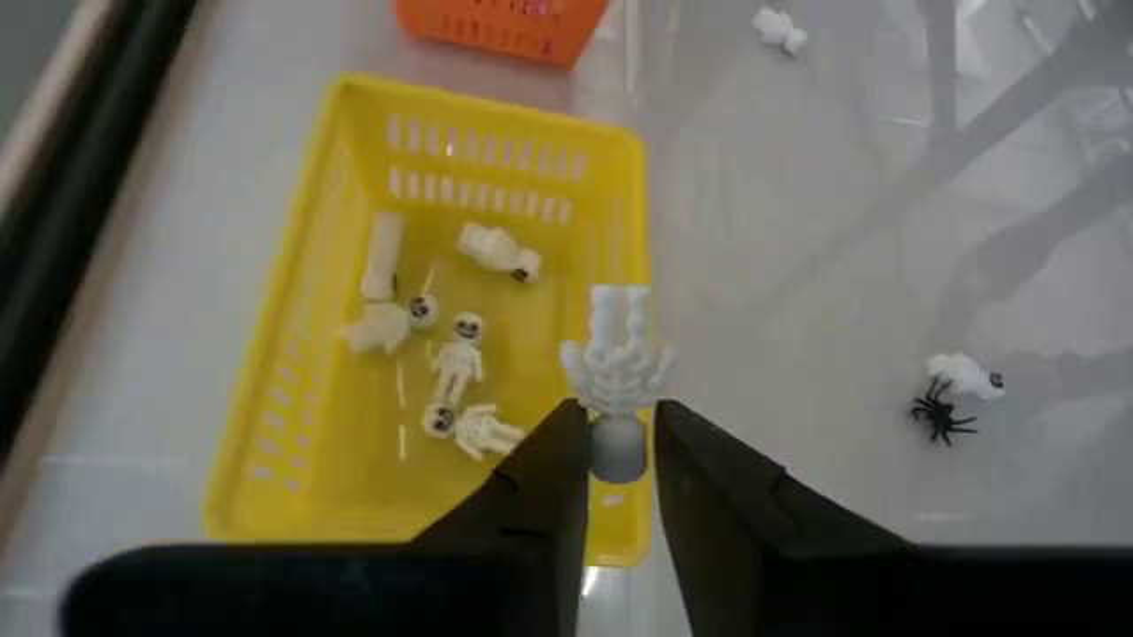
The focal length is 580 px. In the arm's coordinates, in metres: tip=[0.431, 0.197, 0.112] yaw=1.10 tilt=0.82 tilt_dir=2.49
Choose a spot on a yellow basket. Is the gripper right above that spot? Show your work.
Yellow basket: at (331, 475)
Going straight down, the gripper lands at: (624, 423)
Gap right in the picture ≈ -0.073 m
Gap up in the picture ≈ 0.008 m, ignoring height (the point only appears below the landing spot because of the viewpoint)
Picture right, in the arm's axes = (cos(yaw), sin(yaw)) = (cos(1.10), sin(1.10)) = (0.454, 0.891)
Picture up, in the arm's axes = (-sin(yaw), cos(yaw)) = (-0.891, 0.454)
Move = gap right * picture right + gap up * picture up = -0.073 * (0.454, 0.891) + 0.008 * (-0.891, 0.454) = (-0.040, -0.061) m
Goal = tip + move = (0.431, 0.197) + (-0.040, -0.061) = (0.391, 0.136) m
Distance to move = sqrt((-0.040)^2 + (-0.061)^2) = 0.073 m
Lined up (within 0.02 m)? 0.073 >= 0.02, so no
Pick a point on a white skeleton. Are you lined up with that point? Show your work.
White skeleton: at (457, 365)
Going straight down, the gripper lands at: (624, 423)
Gap right in the picture ≈ -0.034 m
Gap up in the picture ≈ 0.048 m
Picture right, in the arm's axes = (cos(yaw), sin(yaw)) = (cos(1.10), sin(1.10)) = (0.454, 0.891)
Picture up, in the arm's axes = (-sin(yaw), cos(yaw)) = (-0.891, 0.454)
Move = gap right * picture right + gap up * picture up = -0.034 * (0.454, 0.891) + 0.048 * (-0.891, 0.454) = (-0.058, -0.009) m
Goal = tip + move = (0.431, 0.197) + (-0.058, -0.009) = (0.373, 0.188) m
Distance to move = sqrt((-0.058)^2 + (-0.009)^2) = 0.059 m
Lined up (within 0.02 m)? 0.059 >= 0.02, so no
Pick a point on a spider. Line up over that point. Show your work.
Spider: at (930, 407)
Going straight down, the gripper lands at: (624, 423)
Gap right in the picture ≈ 0.180 m
Gap up in the picture ≈ 0.050 m
Picture right, in the arm's axes = (cos(yaw), sin(yaw)) = (cos(1.10), sin(1.10)) = (0.454, 0.891)
Picture up, in the arm's axes = (-sin(yaw), cos(yaw)) = (-0.891, 0.454)
Move = gap right * picture right + gap up * picture up = 0.180 * (0.454, 0.891) + 0.050 * (-0.891, 0.454) = (0.037, 0.183) m
Goal = tip + move = (0.431, 0.197) + (0.037, 0.183) = (0.468, 0.380) m
Distance to move = sqrt(0.037^2 + 0.183^2) = 0.187 m
Lined up before moving (within 0.02 m)? 0.187 >= 0.02, so no
